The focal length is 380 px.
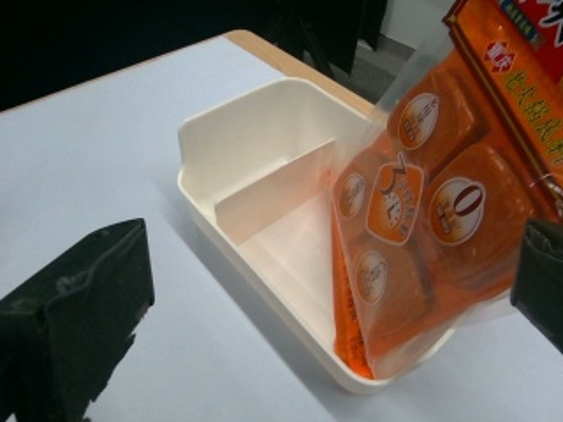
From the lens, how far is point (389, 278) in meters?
0.233

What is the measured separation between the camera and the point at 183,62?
533 mm

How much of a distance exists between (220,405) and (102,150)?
0.295m

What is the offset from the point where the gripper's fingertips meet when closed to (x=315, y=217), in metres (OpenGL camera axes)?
(0.018, 0.001, -0.238)

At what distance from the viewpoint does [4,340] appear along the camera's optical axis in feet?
0.187

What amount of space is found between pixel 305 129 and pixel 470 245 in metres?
0.216

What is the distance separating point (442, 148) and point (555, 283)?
0.495ft

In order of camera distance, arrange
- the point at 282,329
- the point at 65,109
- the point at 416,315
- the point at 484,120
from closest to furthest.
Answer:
the point at 484,120, the point at 416,315, the point at 282,329, the point at 65,109

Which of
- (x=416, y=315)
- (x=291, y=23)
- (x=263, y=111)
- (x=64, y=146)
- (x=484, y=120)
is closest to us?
(x=484, y=120)

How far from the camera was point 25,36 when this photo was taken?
2.696 ft

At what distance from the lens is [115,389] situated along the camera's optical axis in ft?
0.860

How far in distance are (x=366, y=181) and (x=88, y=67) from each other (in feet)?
3.053

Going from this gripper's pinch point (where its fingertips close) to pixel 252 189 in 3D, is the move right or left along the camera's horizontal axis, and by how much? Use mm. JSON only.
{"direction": "left", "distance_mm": 36}

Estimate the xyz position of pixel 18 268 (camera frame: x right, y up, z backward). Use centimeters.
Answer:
(-21.7, -4.7, -32.4)

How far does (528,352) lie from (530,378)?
0.062 feet

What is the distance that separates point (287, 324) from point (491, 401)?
0.147 m

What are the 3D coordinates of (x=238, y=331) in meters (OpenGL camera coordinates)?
(-0.032, -0.090, -0.286)

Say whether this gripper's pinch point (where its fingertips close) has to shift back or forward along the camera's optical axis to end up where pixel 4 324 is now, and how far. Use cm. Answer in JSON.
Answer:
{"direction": "back", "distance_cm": 5.6}

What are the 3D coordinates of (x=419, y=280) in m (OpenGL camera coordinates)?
(0.079, -0.039, -0.214)

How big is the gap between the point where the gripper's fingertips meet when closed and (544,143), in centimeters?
11.7

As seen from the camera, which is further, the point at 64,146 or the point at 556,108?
the point at 64,146

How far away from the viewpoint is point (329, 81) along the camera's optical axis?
54.2cm

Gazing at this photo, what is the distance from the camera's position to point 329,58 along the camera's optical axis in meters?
1.456

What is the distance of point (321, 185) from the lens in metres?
0.359

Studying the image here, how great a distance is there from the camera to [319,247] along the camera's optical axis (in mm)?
329

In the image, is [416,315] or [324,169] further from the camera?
[324,169]

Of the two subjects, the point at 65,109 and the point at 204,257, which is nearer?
the point at 204,257
